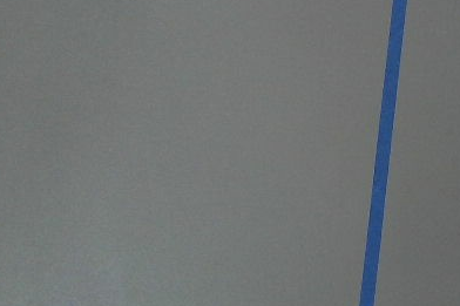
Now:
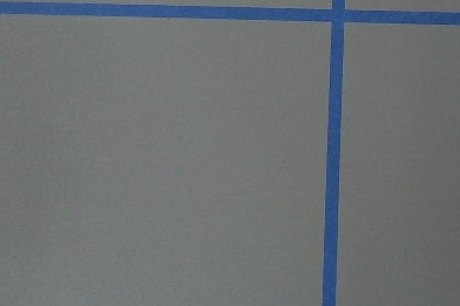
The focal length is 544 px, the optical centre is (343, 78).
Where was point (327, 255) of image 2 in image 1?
[375, 192]
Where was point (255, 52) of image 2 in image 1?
out of view
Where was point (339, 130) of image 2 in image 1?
[398, 63]
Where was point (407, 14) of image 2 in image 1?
out of view
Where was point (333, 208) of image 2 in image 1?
[385, 144]
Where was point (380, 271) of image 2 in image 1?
[429, 213]
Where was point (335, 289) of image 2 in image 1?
[379, 227]
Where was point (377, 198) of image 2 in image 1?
[432, 138]
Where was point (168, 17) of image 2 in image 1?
out of view
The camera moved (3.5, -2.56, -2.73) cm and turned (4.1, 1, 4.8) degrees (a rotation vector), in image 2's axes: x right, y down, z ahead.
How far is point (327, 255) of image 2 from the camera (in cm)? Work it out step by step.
Match in image 1: (375, 192)
Lens distortion: small
With the camera's turn undone = (375, 192) rotated by (-4.1, -1, -4.8) degrees = (377, 230)
Shift in x = 377 − 327 = 50 px
Pixels from centre = 377 − 343 = 34 px
Depth = (focal length × move right − pixels from centre × move ahead) / shift = (544 × 3.5 − 34 × (-2.73)) / 50 = (1904 − (-92.82)) / 50 = 1996.82 / 50 = 39.9 cm
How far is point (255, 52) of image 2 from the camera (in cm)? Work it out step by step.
Match in image 1: out of view, so can't triangulate
Depth ≈ 42.1 cm
